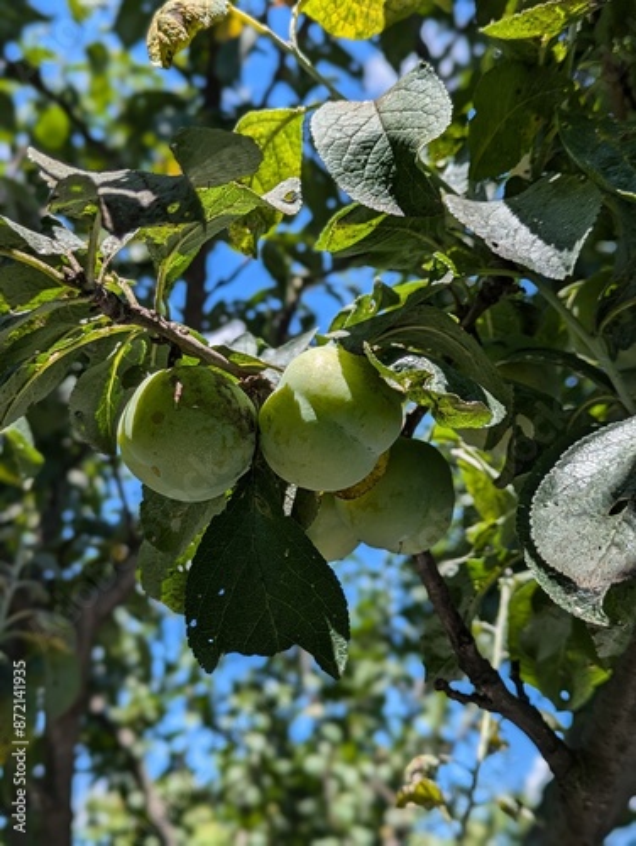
<question>What is the direct line distance between the green leaf at (x=263, y=586) and the sunlit leaf at (x=535, y=224), in millimetres? Just the number.</question>
<answer>130</answer>
<question>The green fruit at (x=328, y=420) is how far from the cluster of green fruit at (x=298, y=447), in millimetres? Just the number.</question>
<answer>11</answer>
<question>What depth does the camera see the sunlit leaf at (x=535, y=224) at, in millimetres? Just the number.</question>
<answer>472</answer>
<question>Between the tree branch at (x=489, y=675) and point (x=398, y=337), how far is it, in millimetres? Just the number.</question>
<answer>125</answer>
<question>Quick one: depth of the cluster of green fruit at (x=298, y=447), in millimetres? Just the number.</question>
<answer>452</answer>
<question>What's the camera depth reading for the tree branch at (x=489, y=675), in millimetres? Just the number.</question>
<answer>540</answer>
